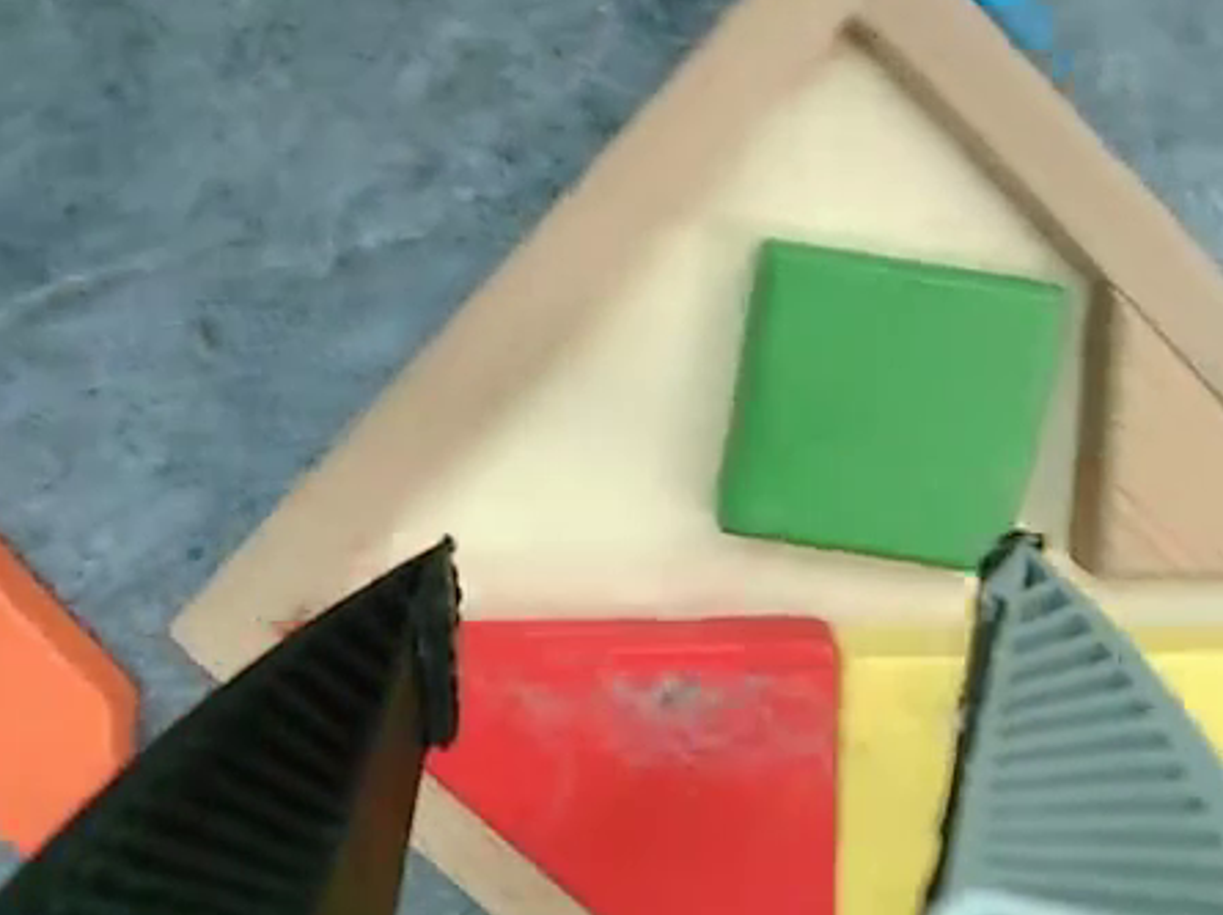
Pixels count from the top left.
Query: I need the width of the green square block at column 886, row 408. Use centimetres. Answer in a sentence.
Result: The span of the green square block at column 886, row 408 from edge to edge is 3.5 centimetres.
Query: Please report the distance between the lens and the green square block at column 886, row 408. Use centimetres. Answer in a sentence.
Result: The depth of the green square block at column 886, row 408 is 14.6 centimetres.
